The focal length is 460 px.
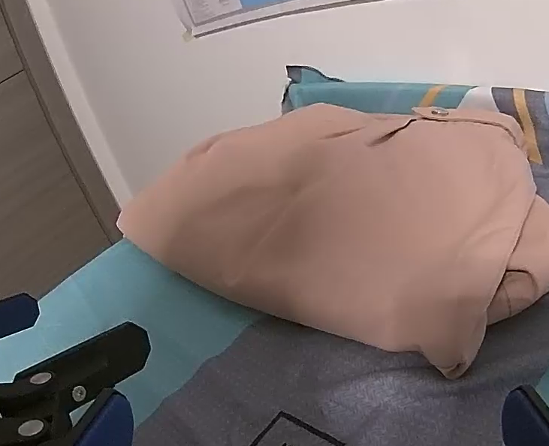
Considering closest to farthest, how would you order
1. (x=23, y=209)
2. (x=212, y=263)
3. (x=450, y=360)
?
(x=450, y=360) < (x=212, y=263) < (x=23, y=209)

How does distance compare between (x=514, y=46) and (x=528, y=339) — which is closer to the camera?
(x=528, y=339)

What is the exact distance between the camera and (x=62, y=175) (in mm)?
1242

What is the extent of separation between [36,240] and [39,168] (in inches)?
8.03

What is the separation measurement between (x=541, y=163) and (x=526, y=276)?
19.4 cm

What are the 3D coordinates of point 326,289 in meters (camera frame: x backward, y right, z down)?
(-0.239, 0.027, 0.035)

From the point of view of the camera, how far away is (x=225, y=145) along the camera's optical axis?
0.388 m

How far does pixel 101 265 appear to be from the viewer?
391 mm

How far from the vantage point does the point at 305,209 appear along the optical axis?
28.5 centimetres

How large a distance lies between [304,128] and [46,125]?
3.537 ft

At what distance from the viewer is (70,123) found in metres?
1.232

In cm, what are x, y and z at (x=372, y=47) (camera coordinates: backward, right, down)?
(-46.4, 10.2, -19.0)

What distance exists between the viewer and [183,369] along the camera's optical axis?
0.258m

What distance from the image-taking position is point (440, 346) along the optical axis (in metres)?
0.189

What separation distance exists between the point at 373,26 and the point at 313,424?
1.320 feet

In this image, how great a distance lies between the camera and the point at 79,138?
1255 mm

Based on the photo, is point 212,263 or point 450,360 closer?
point 450,360

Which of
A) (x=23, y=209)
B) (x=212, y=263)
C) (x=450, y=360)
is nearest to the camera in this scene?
(x=450, y=360)

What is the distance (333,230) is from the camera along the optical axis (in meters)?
0.262

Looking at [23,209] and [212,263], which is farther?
[23,209]

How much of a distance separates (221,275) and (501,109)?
0.887ft

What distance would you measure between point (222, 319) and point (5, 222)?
111.7cm

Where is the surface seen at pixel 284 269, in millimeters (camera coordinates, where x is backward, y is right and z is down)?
(-260, 5, 26)
